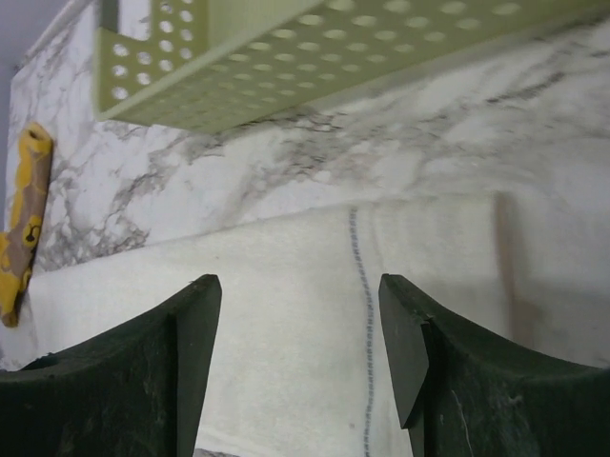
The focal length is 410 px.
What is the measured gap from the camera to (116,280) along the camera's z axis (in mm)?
420

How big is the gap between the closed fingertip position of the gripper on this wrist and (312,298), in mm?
100

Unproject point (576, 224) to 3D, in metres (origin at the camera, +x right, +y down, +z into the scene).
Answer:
(0.106, -0.002, 0.156)

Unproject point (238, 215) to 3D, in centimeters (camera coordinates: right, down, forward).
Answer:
(-4.7, -0.9, 29.6)

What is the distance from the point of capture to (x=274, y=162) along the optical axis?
27.3 cm

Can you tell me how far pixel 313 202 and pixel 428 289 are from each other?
0.290ft

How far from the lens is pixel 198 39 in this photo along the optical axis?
312mm

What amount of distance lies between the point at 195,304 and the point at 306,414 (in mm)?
158

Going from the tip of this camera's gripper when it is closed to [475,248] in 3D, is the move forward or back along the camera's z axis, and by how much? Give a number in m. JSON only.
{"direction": "forward", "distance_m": 0.033}

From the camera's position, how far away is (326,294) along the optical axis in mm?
239

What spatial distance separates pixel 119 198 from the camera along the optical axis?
0.426 m

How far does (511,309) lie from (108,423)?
6.18 inches

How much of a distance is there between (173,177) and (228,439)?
212 millimetres

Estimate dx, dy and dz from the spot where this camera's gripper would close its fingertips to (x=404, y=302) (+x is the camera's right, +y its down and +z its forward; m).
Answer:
(0.029, 0.001, -0.037)

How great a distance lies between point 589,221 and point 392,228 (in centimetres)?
8.7

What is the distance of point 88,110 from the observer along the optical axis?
0.494m

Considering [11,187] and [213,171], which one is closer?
[213,171]

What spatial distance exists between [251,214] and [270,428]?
141 millimetres

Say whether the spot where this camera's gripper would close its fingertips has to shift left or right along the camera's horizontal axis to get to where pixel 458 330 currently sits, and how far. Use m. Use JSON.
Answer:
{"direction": "right", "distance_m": 0.035}

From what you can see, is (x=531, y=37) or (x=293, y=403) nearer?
(x=531, y=37)

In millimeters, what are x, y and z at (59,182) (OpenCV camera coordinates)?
(-321, -61, 549)

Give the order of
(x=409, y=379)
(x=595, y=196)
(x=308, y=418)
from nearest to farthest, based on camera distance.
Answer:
(x=409, y=379) < (x=595, y=196) < (x=308, y=418)

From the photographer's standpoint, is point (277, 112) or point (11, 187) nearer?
point (277, 112)

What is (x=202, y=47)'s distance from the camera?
12.38 inches

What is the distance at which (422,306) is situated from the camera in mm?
107

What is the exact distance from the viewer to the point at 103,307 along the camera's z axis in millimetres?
440

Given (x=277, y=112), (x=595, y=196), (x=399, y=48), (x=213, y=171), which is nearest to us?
(x=595, y=196)
